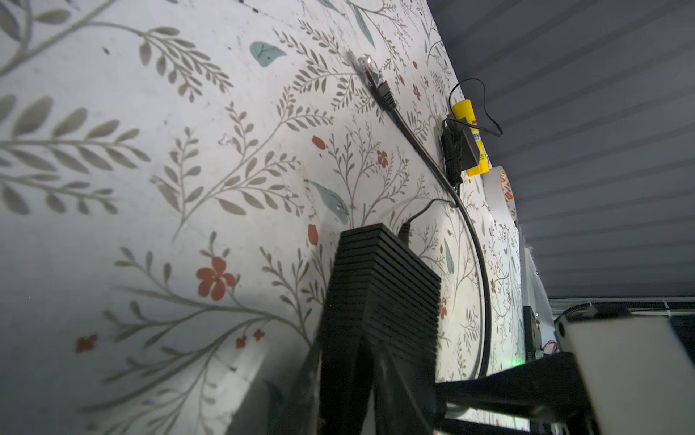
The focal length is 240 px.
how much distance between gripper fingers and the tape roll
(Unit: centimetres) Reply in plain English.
Right now, the tape roll is 39.3 cm from the gripper tips.

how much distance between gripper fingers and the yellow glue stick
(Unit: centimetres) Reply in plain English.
Right now, the yellow glue stick is 32.6 cm from the gripper tips.

